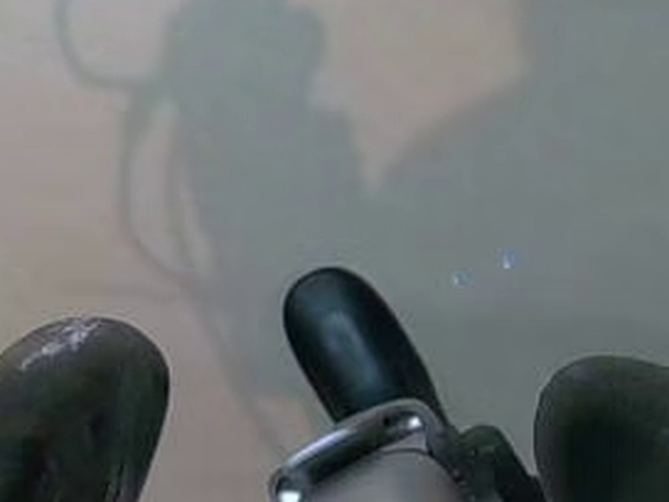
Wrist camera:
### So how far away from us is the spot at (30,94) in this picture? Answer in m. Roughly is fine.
0.65m

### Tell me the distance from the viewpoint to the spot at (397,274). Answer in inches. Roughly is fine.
26in

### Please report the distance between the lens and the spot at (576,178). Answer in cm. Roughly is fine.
65cm

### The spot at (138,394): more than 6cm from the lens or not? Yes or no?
Yes

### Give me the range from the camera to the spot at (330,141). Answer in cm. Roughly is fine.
65cm

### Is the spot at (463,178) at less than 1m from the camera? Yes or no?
Yes

